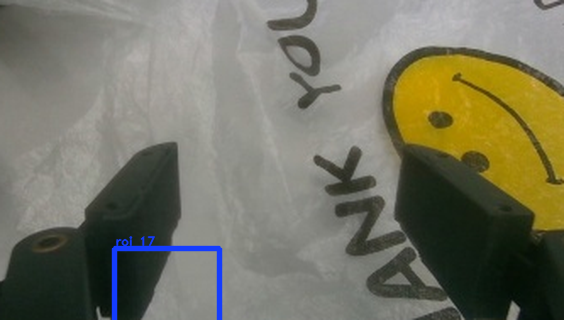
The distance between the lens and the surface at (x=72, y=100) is 190 millimeters.
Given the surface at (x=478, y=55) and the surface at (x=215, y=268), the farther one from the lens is the surface at (x=478, y=55).
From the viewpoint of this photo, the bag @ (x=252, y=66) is 209 millimeters away.
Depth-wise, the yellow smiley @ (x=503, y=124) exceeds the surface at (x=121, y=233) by 132 millimeters.
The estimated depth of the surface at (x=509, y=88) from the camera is 208 millimeters.
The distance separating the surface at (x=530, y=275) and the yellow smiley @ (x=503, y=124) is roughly 152 millimeters.
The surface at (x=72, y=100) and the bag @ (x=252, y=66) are 101 millimeters apart.
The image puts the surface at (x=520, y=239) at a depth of 72 millimeters.
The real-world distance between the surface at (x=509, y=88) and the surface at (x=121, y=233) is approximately 216 millimeters.
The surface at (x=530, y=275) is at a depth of 69 millimeters.
